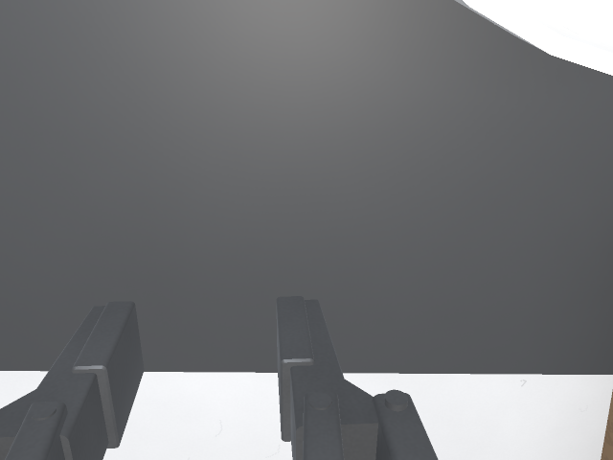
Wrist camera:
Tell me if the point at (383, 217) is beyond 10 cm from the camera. Yes
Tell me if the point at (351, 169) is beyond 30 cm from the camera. No
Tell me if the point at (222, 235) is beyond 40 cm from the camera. No
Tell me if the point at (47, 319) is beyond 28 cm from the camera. No
